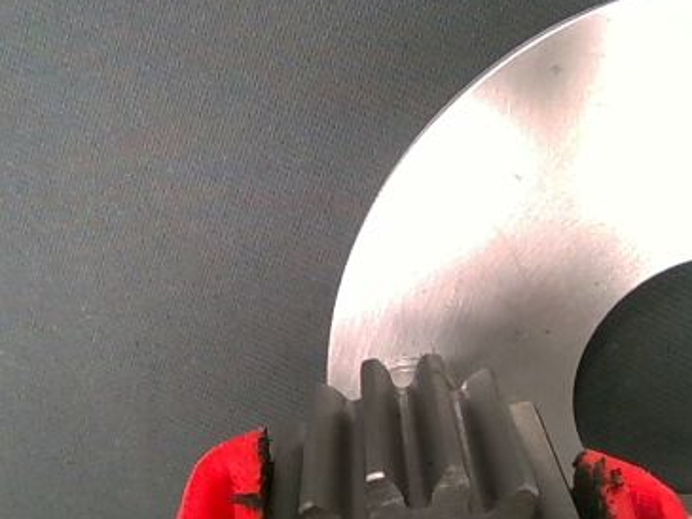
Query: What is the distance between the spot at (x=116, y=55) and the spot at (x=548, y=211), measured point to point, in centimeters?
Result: 7.9cm
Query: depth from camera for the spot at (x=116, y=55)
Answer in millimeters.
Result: 131mm
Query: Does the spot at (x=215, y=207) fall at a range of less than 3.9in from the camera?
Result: nope
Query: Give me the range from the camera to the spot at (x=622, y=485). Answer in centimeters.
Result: 8.0cm
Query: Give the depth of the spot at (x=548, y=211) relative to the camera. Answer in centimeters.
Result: 12.4cm
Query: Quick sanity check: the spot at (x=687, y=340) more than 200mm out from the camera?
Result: nope
